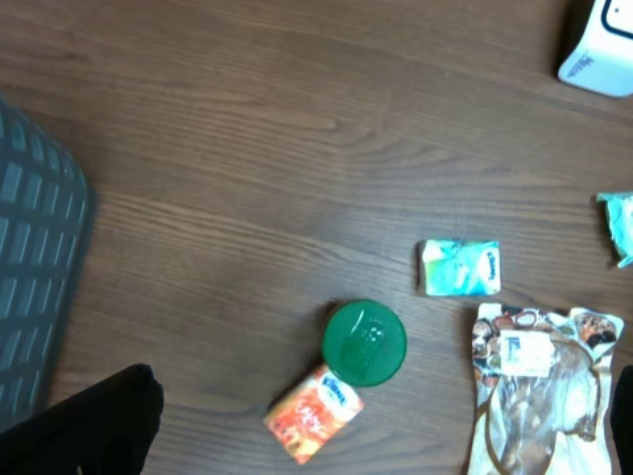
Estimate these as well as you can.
fingertip approach distance the green-lidded can - 18.5 centimeters
required lateral move for the white label at 526,345 - right
fingers to the white label at 526,345 forward along the approach axis - 24.1 centimeters
